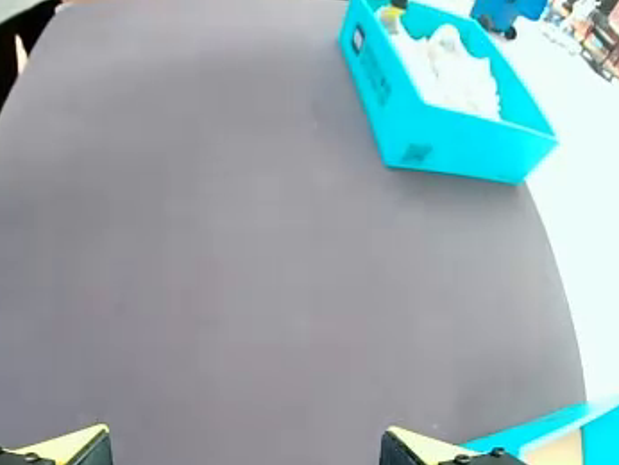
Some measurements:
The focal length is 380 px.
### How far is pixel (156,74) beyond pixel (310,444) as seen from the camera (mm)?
226

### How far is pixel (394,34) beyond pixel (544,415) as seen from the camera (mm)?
194

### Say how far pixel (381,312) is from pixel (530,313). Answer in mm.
274

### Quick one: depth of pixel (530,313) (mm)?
519

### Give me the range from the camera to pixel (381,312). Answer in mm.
456

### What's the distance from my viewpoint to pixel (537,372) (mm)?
473

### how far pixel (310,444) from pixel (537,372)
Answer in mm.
372

